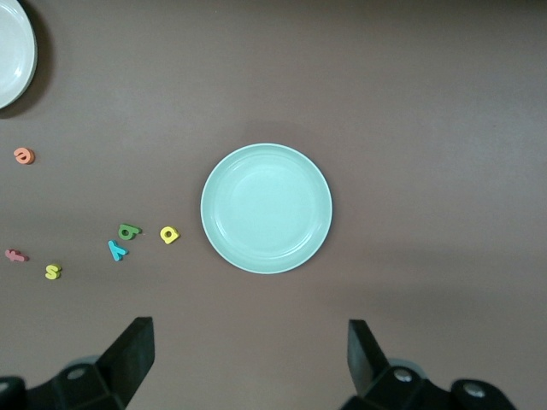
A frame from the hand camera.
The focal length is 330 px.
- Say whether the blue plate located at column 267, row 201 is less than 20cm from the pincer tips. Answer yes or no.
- no
